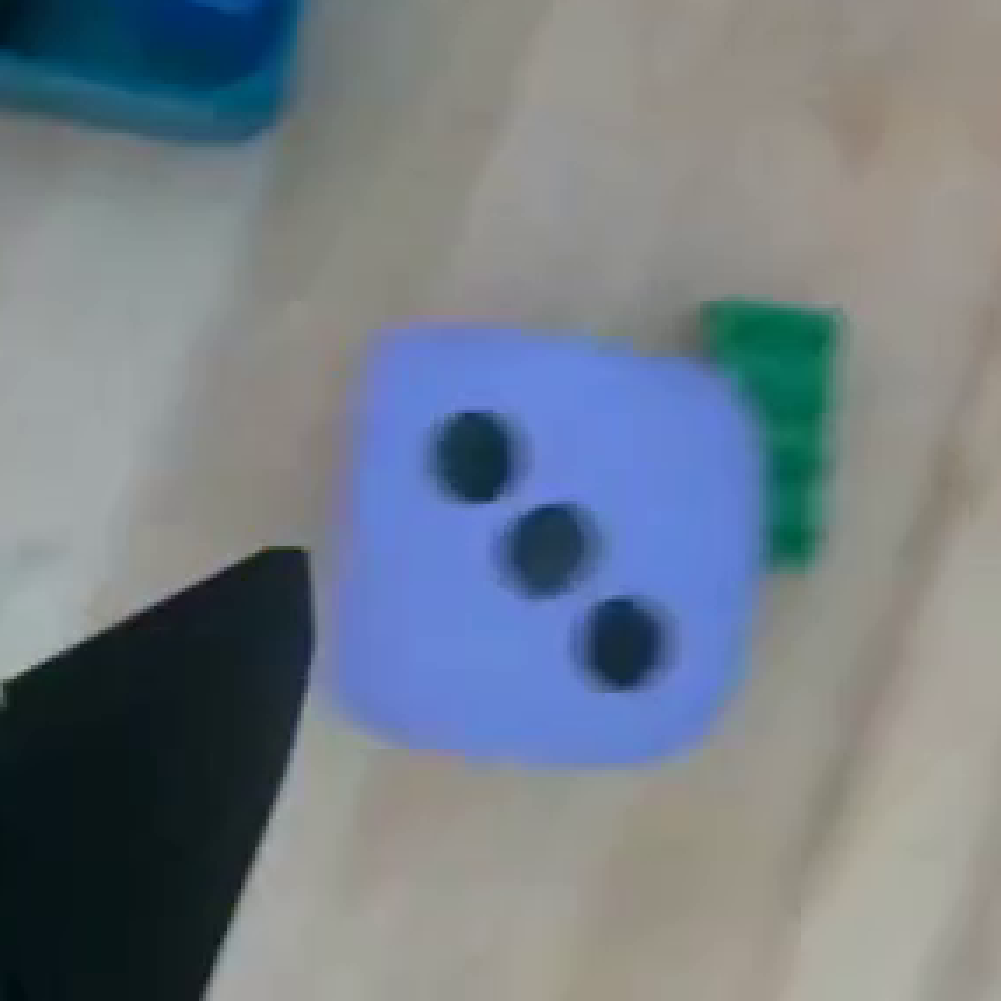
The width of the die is 8 cm.
